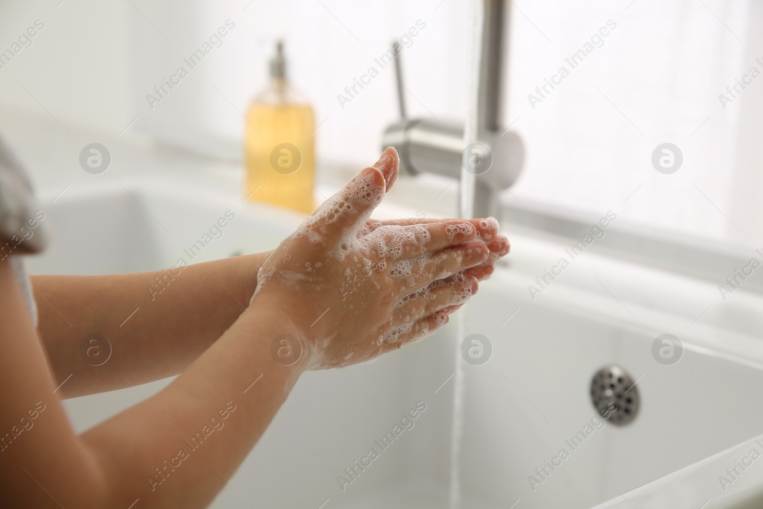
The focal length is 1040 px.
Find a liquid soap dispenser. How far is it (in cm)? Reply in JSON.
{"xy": [280, 143], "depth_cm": 108.9}
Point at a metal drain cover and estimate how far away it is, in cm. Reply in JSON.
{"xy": [615, 395], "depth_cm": 83.6}
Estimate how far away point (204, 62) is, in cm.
127.0
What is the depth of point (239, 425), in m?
0.591
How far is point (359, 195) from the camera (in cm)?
64.8
